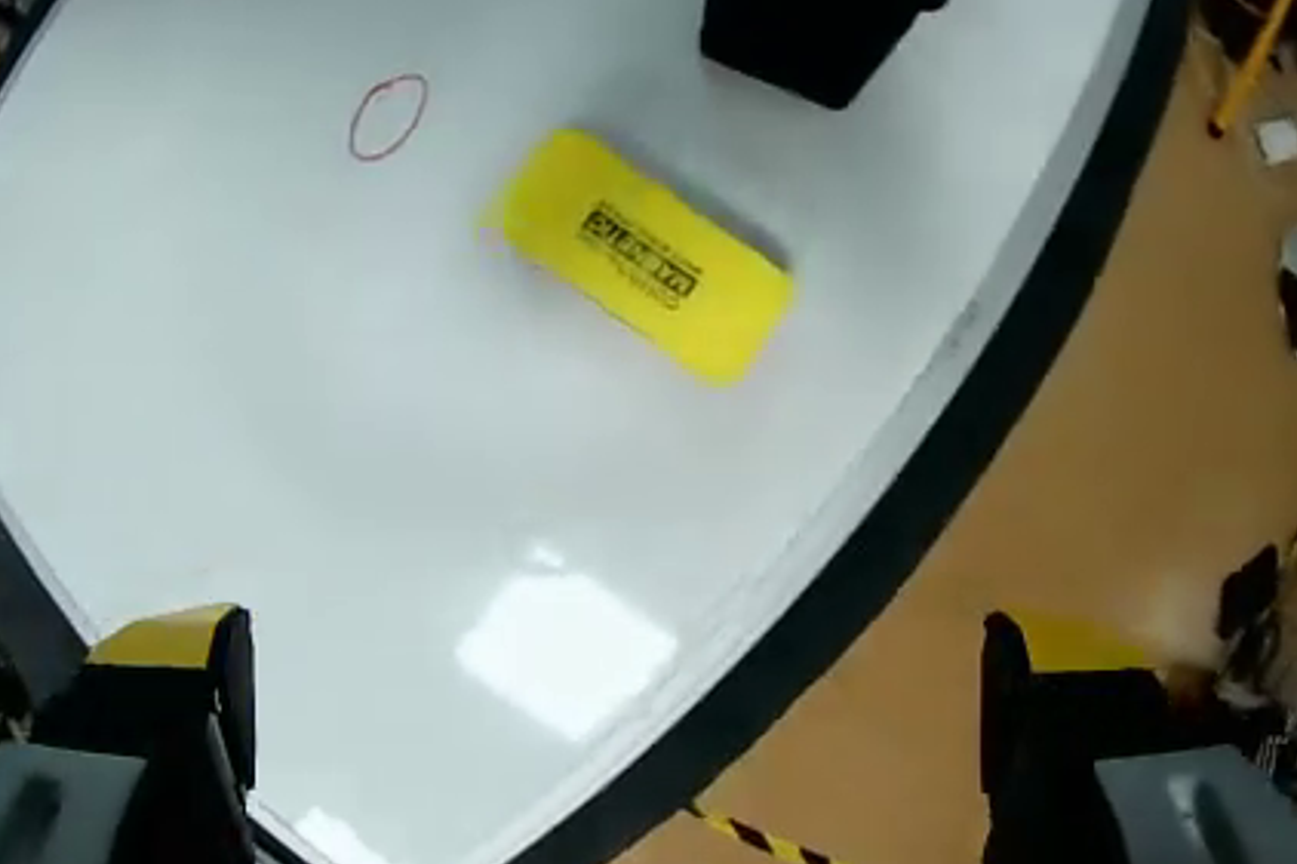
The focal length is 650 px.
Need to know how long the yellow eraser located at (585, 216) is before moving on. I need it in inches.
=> I make the yellow eraser located at (585, 216) about 4.3 in.
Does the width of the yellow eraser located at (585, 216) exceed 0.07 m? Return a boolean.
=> False
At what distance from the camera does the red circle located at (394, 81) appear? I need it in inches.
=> Its depth is about 10.4 in.
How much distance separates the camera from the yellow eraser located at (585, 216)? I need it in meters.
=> About 0.232 m.
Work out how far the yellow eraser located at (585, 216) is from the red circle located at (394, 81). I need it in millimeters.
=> approx 119 mm
